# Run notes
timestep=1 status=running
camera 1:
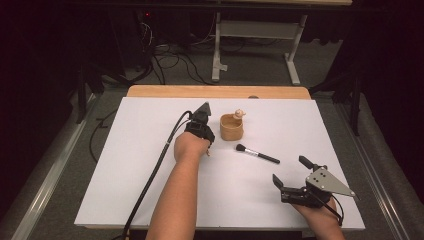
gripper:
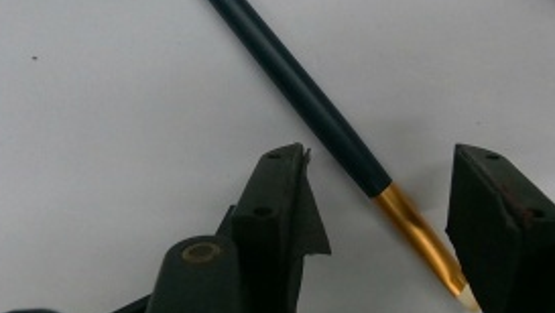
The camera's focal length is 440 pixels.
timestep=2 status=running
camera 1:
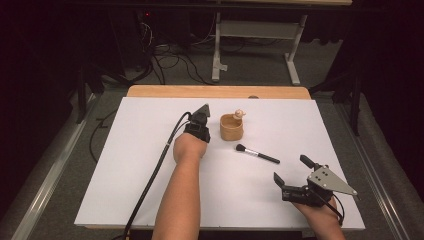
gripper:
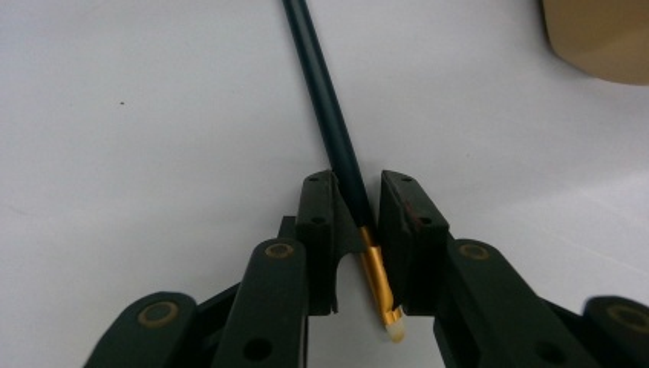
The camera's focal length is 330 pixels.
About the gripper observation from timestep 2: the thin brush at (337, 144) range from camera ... 10.0 centimeters
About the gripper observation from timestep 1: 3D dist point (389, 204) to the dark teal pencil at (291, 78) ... 3.9 centimeters
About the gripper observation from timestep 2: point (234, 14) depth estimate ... 9.9 centimeters
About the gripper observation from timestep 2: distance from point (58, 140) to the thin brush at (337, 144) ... 8.4 centimeters
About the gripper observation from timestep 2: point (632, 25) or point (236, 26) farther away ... point (236, 26)
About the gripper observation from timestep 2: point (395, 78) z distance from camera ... 10.4 centimeters
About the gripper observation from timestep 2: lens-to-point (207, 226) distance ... 10.6 centimeters
